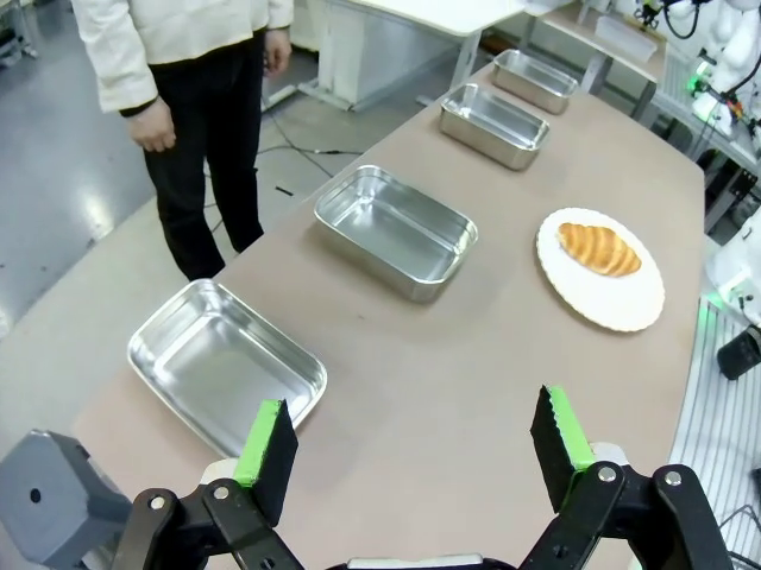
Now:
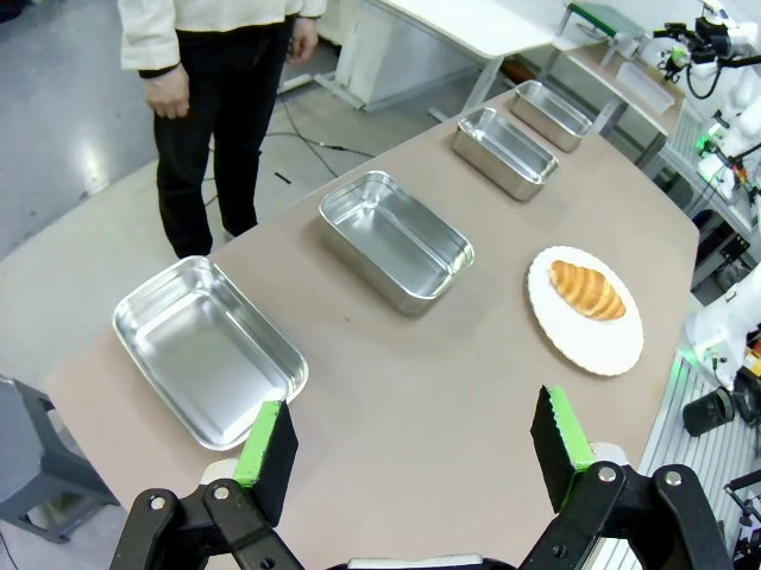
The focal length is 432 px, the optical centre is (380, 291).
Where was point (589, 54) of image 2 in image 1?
[563, 14]
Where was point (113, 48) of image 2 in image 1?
[93, 94]
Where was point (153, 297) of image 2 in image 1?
[165, 326]
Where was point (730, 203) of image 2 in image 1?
[731, 139]
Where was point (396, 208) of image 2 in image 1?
[393, 199]
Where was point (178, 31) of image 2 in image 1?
[151, 65]
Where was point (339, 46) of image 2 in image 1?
[316, 52]
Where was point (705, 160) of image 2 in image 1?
[699, 100]
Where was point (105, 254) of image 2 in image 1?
[122, 296]
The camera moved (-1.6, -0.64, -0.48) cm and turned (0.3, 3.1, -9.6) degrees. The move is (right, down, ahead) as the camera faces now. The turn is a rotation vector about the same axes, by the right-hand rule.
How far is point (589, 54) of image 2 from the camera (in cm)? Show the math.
Same point in image 1: (563, 14)
Lens distortion: too large to triangulate
Depth ~ 161.7 cm
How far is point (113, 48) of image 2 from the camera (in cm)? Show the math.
Same point in image 1: (93, 94)
Lens distortion: too large to triangulate
Depth ~ 207.7 cm
